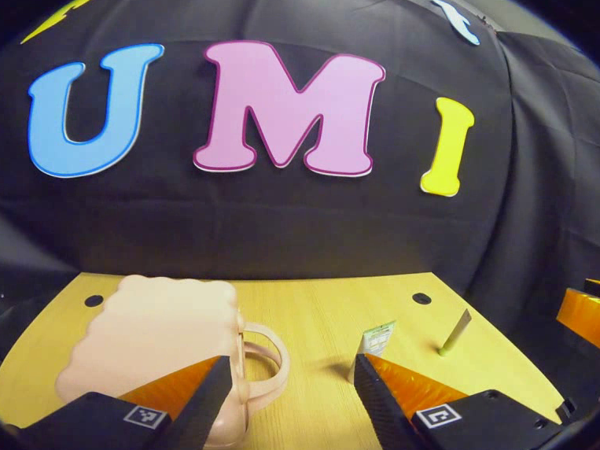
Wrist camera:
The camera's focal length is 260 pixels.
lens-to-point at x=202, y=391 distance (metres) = 0.088
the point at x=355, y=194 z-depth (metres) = 0.547
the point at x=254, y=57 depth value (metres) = 0.371
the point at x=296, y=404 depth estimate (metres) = 0.294
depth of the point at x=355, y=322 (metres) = 0.519
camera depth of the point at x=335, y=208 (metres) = 0.549
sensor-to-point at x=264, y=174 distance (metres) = 0.488
